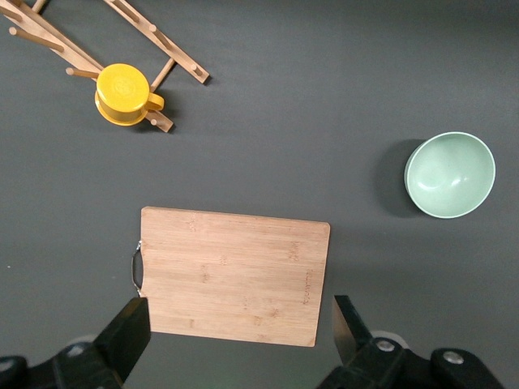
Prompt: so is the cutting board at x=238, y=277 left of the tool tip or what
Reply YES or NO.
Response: YES

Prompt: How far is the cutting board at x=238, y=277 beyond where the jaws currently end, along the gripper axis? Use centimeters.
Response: 39.4

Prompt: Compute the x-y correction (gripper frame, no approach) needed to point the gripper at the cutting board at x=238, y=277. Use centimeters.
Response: left by 3.2, down by 11.6

